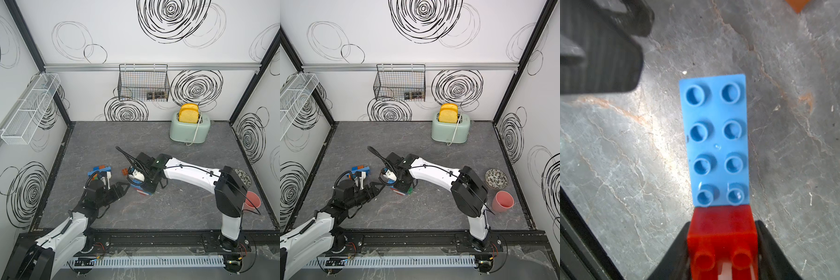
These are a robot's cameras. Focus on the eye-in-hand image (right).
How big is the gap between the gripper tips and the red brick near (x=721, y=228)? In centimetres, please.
Something like 2.4 centimetres.
